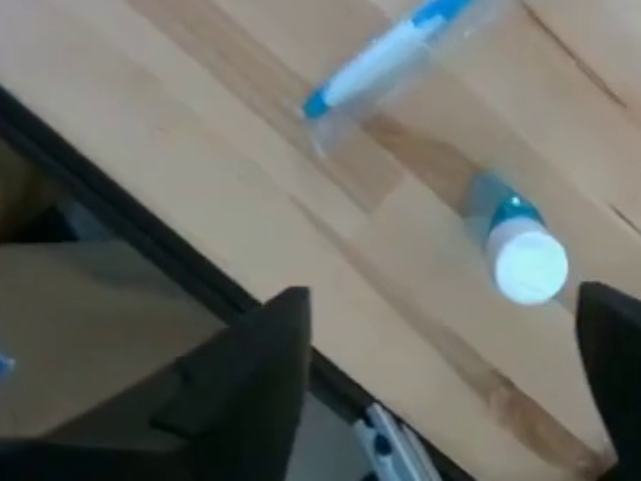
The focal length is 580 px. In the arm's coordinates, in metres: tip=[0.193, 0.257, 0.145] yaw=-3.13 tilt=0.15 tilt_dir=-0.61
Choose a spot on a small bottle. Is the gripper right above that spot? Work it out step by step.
Small bottle: pixel (517, 250)
Where the gripper would land: (469, 162)
Offset right in the image ≈ 0.016 m
Offset up in the image ≈ -0.009 m
Image right, in the arm's axes = (cos(yaw), sin(yaw)) = (cos(-3.13), sin(-3.13)) = (-1.000, -0.012)
Image up, in the arm's axes = (-sin(yaw), cos(yaw)) = (0.012, -1.000)
Move = offset right × image right + offset up × image up = 0.016 × (-1.000, -0.012) + (-0.009) × (0.012, -1.000) = (-0.016, 0.009) m
Goal = tip + move = (0.193, 0.257) + (-0.016, 0.009) = (0.177, 0.266) m
Distance to move = √((-0.016)² + 0.009²) = 0.018 m
Lined up (within 0.02 m)? 0.018 < 0.02, so yes
